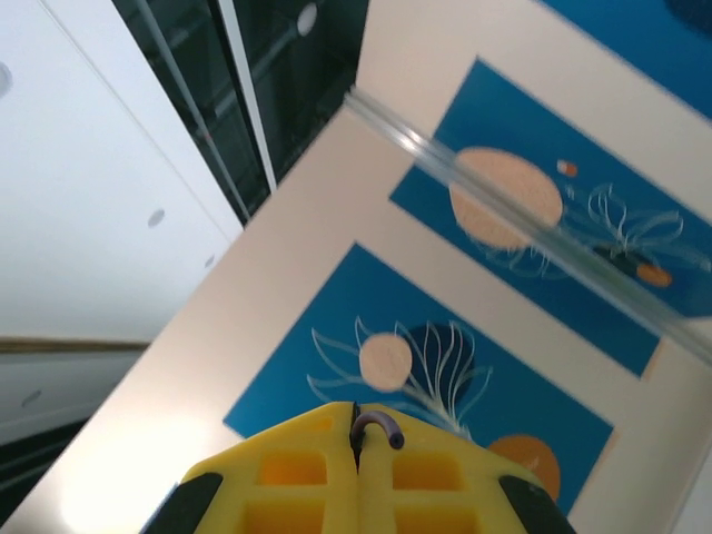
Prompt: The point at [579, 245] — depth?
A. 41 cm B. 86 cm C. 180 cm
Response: B

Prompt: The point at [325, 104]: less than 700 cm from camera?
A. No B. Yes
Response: B

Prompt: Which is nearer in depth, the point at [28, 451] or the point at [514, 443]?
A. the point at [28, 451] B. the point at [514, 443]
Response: B

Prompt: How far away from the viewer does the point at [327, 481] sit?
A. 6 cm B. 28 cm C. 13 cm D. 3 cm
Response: A

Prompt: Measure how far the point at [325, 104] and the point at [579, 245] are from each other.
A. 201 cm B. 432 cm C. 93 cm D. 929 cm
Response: B

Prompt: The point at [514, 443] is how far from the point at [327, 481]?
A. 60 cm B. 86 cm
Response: B

